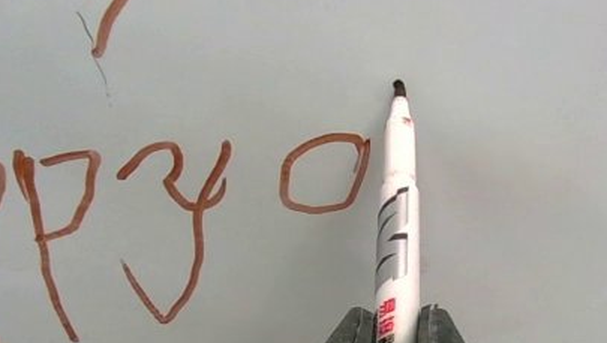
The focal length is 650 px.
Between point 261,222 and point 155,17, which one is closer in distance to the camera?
point 155,17

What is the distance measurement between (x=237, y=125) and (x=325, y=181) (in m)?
0.031

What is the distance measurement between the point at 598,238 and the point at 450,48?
8.9 centimetres

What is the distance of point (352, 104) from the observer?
187 millimetres

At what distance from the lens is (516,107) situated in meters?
0.186

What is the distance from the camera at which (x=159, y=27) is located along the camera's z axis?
17.8cm

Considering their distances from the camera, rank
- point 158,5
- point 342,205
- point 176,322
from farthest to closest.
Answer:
point 176,322
point 342,205
point 158,5

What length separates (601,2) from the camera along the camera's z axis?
170 millimetres

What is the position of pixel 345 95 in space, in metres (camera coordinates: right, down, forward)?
(0.012, -0.021, 0.186)

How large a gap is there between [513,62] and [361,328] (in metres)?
0.093

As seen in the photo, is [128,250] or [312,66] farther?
[128,250]

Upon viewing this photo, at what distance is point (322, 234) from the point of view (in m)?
0.210

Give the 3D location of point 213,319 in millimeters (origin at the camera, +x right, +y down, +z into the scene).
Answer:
(-30, 51, 229)

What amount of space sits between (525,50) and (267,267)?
0.106m

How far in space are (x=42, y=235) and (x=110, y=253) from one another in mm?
19

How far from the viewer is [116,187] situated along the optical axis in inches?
7.95

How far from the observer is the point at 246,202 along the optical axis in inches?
8.04

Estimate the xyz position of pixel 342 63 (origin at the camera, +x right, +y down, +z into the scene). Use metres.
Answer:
(0.011, -0.029, 0.181)

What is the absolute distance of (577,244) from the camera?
0.211 m

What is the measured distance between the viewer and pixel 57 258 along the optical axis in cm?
21.5

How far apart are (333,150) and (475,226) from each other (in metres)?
0.054

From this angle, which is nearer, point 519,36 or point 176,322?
point 519,36

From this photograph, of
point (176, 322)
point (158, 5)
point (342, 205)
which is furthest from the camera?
point (176, 322)
